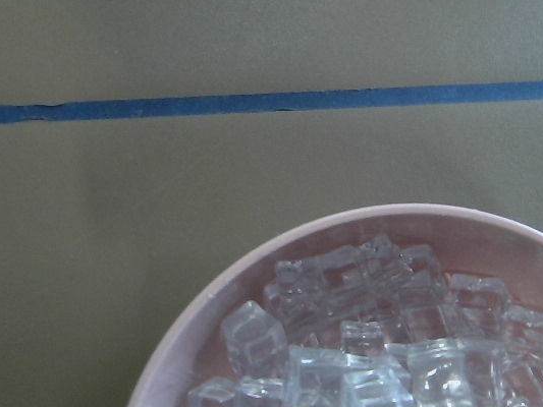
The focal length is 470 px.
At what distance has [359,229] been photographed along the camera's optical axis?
6.93 inches

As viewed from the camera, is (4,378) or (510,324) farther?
(4,378)

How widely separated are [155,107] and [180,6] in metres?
0.06

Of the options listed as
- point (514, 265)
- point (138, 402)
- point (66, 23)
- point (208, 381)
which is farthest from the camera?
point (66, 23)

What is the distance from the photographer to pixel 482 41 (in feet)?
0.84

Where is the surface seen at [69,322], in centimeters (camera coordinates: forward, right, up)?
(25.3, -10.7, -6.3)

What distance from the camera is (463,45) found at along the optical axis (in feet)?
0.84

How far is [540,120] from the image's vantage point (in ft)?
0.84

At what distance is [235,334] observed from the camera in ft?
0.70

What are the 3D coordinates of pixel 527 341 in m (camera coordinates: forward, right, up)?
(0.205, 0.111, -0.060)

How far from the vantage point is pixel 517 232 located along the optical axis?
0.16m

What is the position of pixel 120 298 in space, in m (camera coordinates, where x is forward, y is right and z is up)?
(0.254, -0.080, -0.051)

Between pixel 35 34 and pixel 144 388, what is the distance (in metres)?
0.20

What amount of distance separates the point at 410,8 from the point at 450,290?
15.3 centimetres

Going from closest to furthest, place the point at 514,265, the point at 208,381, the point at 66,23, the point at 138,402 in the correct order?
the point at 138,402
the point at 514,265
the point at 208,381
the point at 66,23

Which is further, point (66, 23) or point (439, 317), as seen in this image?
point (66, 23)

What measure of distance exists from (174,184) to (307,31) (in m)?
0.11

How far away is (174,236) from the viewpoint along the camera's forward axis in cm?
25.4

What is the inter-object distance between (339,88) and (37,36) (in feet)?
0.54

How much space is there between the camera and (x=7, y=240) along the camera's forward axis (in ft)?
0.83

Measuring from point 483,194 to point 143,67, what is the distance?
0.20 m

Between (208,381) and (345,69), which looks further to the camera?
(345,69)

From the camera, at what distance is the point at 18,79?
25.2 centimetres
